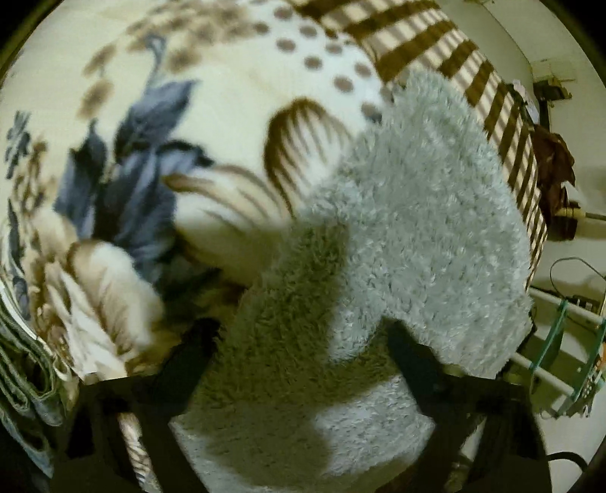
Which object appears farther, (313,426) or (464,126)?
(313,426)

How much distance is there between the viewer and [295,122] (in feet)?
0.333

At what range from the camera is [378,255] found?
4.50 inches

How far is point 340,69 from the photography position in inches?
3.86

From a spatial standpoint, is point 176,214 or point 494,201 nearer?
point 176,214

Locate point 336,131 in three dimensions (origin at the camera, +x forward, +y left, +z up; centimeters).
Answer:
(10.6, -1.8, 6.5)

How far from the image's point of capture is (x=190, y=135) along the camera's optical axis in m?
0.091

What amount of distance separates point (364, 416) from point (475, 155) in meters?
0.199

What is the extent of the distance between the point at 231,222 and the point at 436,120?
0.422ft

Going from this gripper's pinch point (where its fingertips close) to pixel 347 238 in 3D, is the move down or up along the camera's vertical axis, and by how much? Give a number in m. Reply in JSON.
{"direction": "up", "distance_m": 0.046}

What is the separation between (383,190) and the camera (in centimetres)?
11.0

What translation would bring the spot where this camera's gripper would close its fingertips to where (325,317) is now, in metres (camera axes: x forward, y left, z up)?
(-0.013, -0.011, 0.007)

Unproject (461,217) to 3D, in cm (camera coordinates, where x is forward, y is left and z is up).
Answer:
(12.0, -9.9, 2.5)

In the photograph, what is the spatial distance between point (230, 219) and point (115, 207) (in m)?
0.064

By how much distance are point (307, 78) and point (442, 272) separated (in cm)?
13.6

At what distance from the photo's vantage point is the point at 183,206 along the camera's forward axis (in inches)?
3.89

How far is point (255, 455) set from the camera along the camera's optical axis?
0.131 meters

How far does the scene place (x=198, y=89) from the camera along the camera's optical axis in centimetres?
8.6

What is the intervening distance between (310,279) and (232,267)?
38 mm

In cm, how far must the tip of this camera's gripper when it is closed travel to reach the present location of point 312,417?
6.9

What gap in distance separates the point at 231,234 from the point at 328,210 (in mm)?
48

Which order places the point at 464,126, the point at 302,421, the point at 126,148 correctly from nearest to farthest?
the point at 126,148 < the point at 464,126 < the point at 302,421

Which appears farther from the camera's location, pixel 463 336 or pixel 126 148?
pixel 463 336

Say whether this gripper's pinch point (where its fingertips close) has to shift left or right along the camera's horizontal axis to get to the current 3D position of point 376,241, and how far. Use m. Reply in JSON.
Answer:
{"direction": "right", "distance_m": 0.036}

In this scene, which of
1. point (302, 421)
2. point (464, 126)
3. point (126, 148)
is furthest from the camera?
point (302, 421)

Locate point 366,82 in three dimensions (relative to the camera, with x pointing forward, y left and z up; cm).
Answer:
(10.2, -3.7, 10.2)

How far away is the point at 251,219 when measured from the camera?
10.7 cm
